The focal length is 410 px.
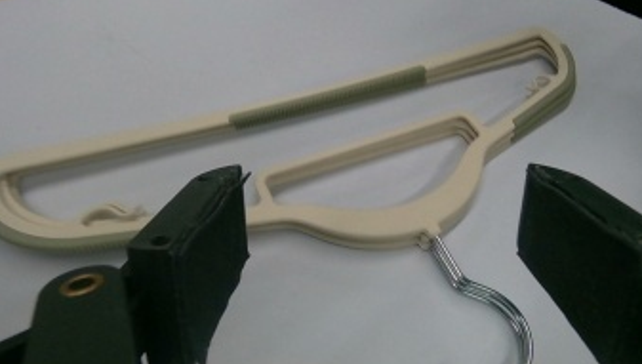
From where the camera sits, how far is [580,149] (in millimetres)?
288

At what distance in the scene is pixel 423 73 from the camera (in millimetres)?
317

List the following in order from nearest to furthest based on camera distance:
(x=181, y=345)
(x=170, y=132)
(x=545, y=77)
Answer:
(x=181, y=345) → (x=170, y=132) → (x=545, y=77)

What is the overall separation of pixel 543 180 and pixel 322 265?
0.148 metres

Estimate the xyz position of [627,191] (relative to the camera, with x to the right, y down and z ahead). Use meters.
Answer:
(0.206, 0.007, 0.267)

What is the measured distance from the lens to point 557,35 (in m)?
0.381

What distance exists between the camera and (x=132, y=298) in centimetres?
6.9

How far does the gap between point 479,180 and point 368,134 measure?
7.9 centimetres

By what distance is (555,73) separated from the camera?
1.125 feet

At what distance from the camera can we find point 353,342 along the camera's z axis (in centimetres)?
19.8

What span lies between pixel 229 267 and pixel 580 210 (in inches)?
2.79

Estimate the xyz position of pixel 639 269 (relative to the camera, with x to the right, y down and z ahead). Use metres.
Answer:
(0.051, 0.014, 0.064)

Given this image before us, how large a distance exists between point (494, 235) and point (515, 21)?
0.260 m

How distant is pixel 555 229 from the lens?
8.4cm

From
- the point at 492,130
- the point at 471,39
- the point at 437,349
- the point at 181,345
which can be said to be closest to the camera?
the point at 181,345

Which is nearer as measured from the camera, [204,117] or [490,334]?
[490,334]

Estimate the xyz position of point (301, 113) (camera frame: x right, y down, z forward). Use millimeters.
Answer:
(-13, -48, 289)

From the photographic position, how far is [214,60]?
1.052 ft

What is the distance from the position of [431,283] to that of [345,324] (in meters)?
0.052

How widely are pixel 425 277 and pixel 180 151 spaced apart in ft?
0.545

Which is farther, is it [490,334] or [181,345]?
[490,334]

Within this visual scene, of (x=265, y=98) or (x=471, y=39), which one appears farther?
(x=471, y=39)

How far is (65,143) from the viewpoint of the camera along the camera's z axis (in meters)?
0.255
